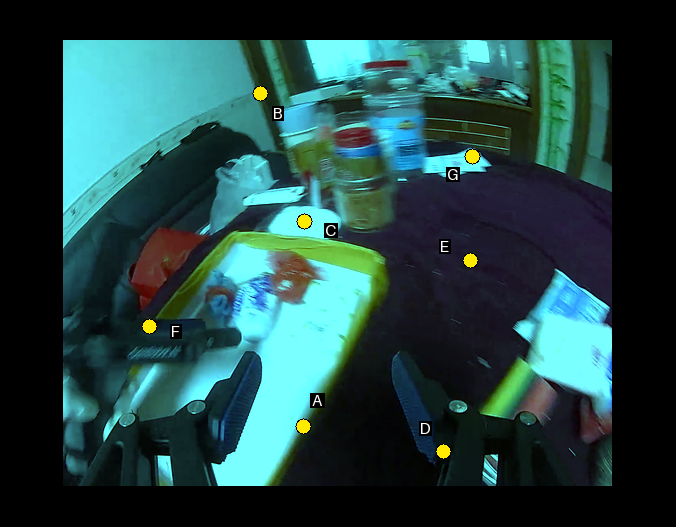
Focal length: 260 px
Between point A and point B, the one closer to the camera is point A.
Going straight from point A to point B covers 167 cm.
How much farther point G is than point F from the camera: 25 cm.
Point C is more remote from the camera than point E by 12 cm.
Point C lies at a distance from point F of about 27 cm.
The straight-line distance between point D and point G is 54 cm.
